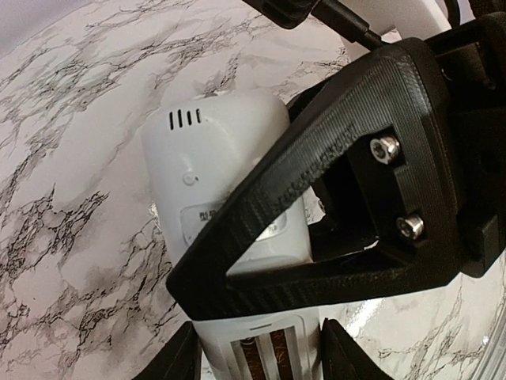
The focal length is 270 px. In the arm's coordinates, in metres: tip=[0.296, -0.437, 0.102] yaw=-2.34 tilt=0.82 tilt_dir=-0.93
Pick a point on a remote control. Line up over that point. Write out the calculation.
Remote control: pixel (213, 174)
Spot straight below the gripper: (260, 334)
Error right in the image ≈ -0.018 m
Error up in the image ≈ 0.044 m
Image right, in the arm's axes = (cos(yaw), sin(yaw)) = (cos(-2.34), sin(-2.34)) = (-0.696, -0.718)
Image up, in the arm's axes = (-sin(yaw), cos(yaw)) = (0.718, -0.696)
Move = error right * image right + error up * image up = -0.018 * (-0.696, -0.718) + 0.044 * (0.718, -0.696) = (0.044, -0.018) m
New position = tip + move = (0.296, -0.437) + (0.044, -0.018) = (0.340, -0.455) m
Distance to move = sqrt(0.044^2 + (-0.018)^2) = 0.048 m
Lined up before moving (within 0.02 m)? 0.048 >= 0.02, so no
